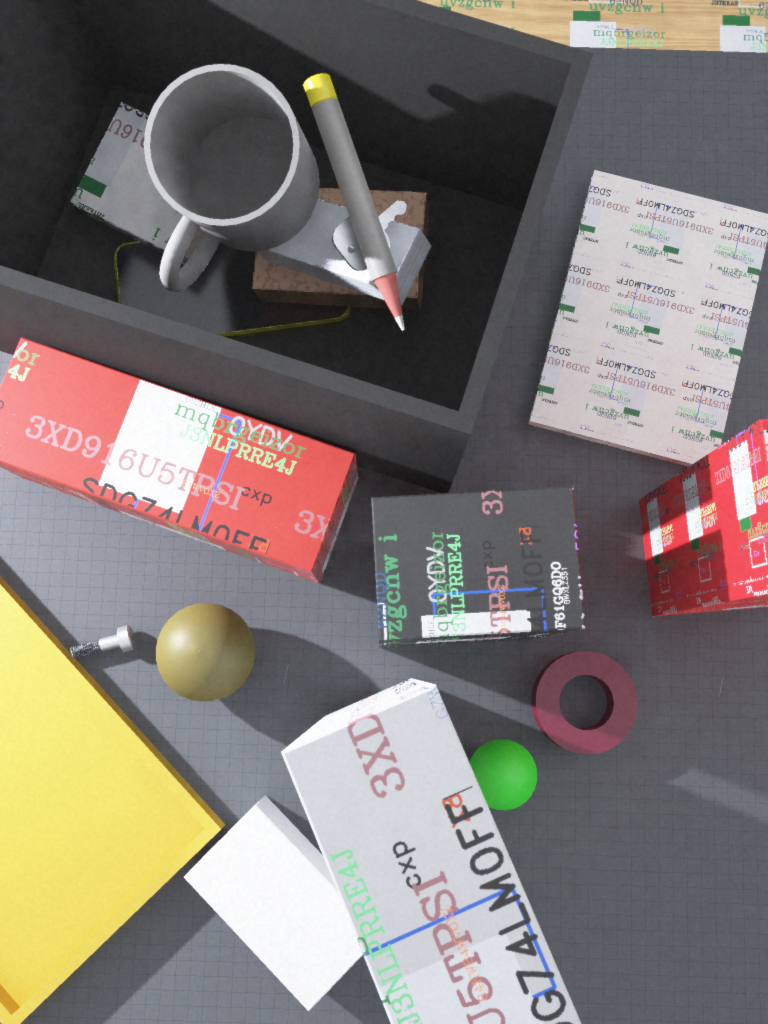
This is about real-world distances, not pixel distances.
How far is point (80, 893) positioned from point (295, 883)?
138 mm

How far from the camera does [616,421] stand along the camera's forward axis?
65.0 centimetres

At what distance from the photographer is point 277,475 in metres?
0.578

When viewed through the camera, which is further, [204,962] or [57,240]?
[57,240]

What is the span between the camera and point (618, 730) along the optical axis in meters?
0.613

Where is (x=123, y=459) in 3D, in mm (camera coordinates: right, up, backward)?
(-143, 29, -579)

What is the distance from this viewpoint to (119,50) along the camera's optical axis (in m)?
0.643

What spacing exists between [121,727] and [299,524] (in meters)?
0.165

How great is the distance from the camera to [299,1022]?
1.990 ft

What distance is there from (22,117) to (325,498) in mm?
273

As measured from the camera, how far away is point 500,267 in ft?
2.203

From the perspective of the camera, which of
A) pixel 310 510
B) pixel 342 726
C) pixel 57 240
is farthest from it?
pixel 57 240

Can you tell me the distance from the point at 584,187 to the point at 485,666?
12.41 inches

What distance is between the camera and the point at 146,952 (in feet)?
2.008

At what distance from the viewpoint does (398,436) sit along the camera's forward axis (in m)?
0.537

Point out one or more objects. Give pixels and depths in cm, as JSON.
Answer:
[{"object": "mug", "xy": [227, 166], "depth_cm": 59.3}, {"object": "box", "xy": [476, 566], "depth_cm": 48.1}]

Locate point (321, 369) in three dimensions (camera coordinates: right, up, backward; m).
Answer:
(-0.029, 0.066, -0.489)

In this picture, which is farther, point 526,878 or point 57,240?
point 57,240
